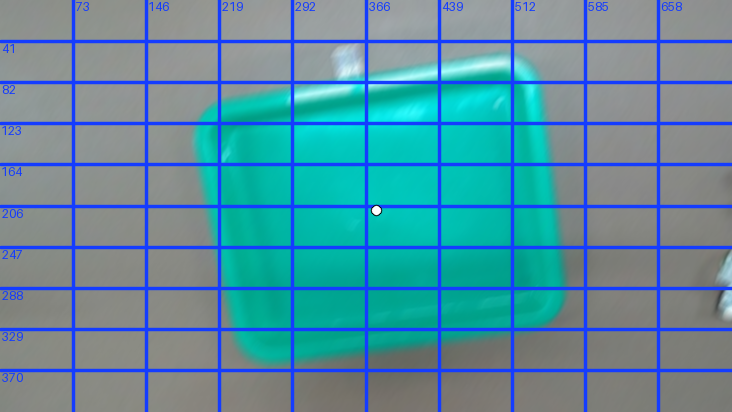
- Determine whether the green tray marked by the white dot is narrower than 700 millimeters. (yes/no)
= yes
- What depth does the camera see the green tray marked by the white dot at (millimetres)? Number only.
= 565
